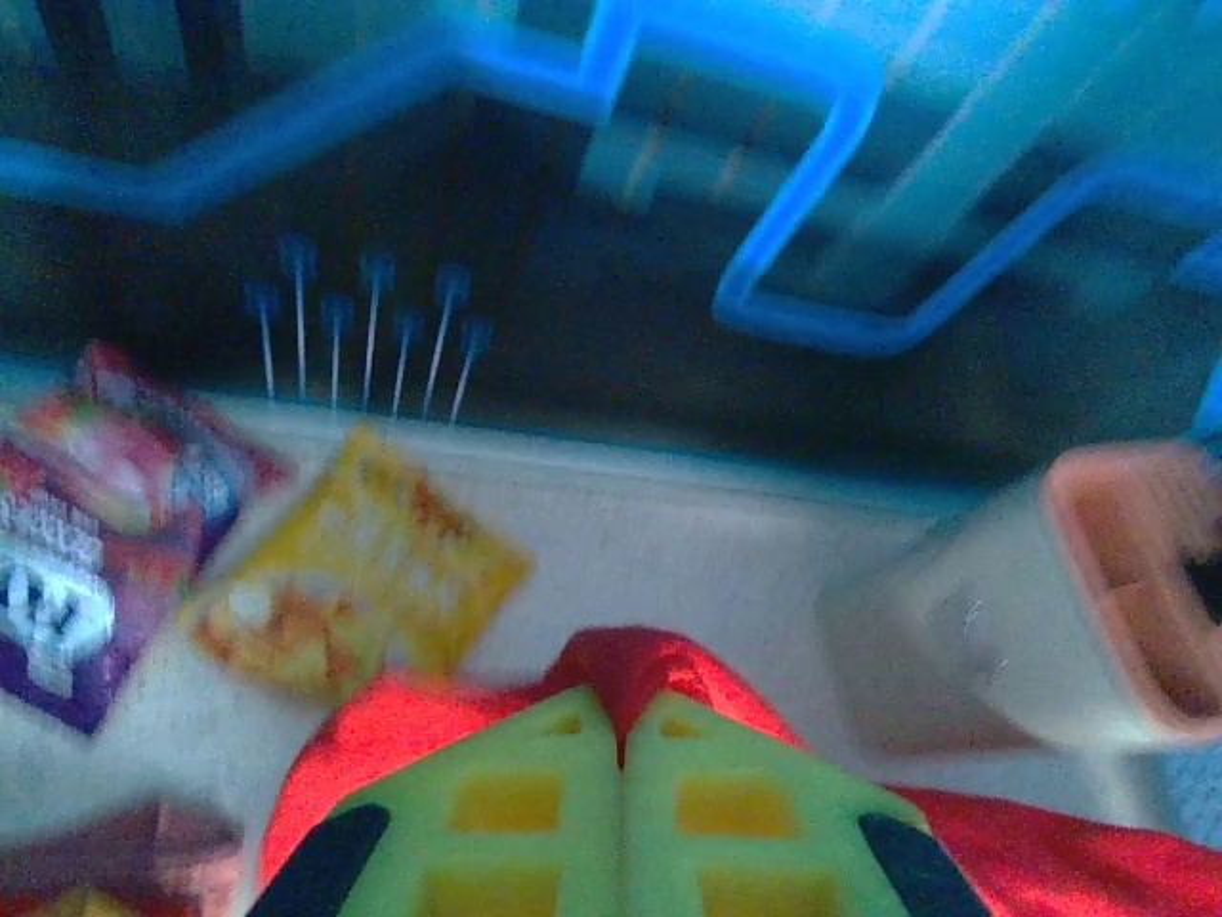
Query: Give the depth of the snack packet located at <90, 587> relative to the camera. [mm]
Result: about 349 millimeters
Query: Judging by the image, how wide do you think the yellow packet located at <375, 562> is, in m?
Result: about 0.117 meters
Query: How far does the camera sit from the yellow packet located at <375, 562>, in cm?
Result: about 39.1 centimeters
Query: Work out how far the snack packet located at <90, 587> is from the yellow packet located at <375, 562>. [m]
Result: about 0.130 meters
